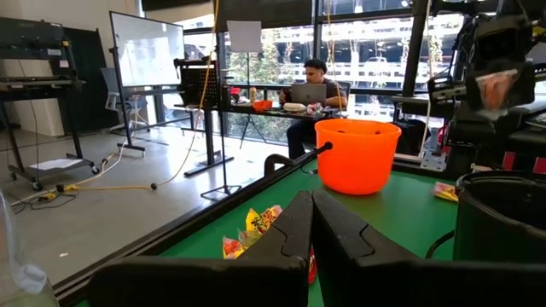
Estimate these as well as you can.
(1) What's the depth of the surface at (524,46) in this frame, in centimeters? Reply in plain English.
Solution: In camera coordinates, the surface at (524,46) has a depth of 37.3 cm.
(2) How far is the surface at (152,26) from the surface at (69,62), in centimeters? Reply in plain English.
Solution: As the crow flies, the surface at (152,26) to the surface at (69,62) is 102.8 cm.
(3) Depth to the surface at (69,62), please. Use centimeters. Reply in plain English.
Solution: Relative to the camera, the surface at (69,62) sits at a depth of 305.1 cm.
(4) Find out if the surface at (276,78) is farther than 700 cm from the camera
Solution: No.
